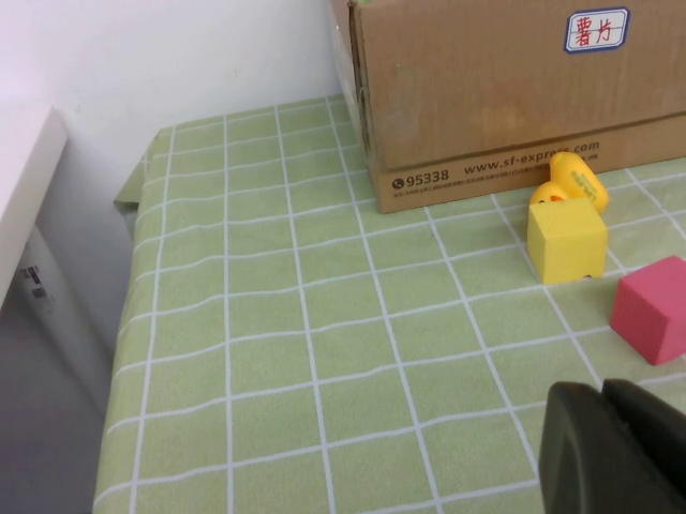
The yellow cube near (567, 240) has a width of 5.0 cm.
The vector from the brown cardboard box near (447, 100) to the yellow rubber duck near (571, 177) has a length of 9.5 cm.
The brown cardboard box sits 41.8 cm from the camera.
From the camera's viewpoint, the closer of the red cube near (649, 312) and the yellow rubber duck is the red cube.
